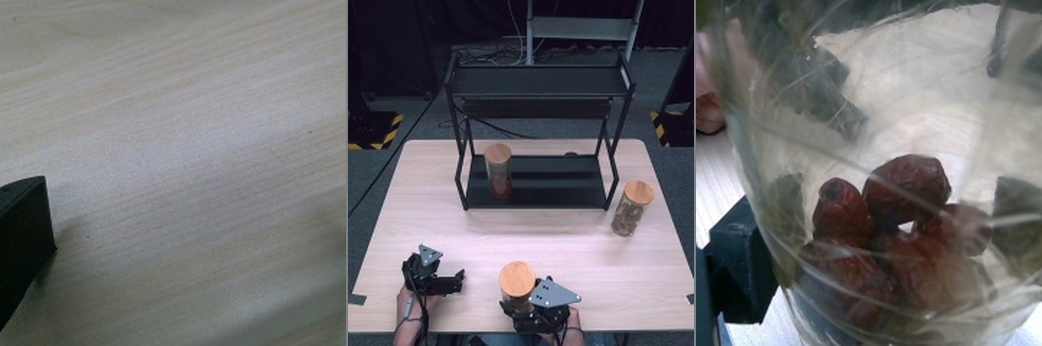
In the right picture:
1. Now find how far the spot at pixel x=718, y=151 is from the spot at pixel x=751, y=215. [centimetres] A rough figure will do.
18 centimetres
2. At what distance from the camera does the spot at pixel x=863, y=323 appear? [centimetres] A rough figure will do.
6 centimetres
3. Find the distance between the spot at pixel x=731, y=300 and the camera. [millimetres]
71 millimetres
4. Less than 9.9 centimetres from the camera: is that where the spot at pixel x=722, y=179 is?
no
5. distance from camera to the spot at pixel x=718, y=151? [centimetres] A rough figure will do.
23 centimetres
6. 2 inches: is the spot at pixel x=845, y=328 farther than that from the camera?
yes
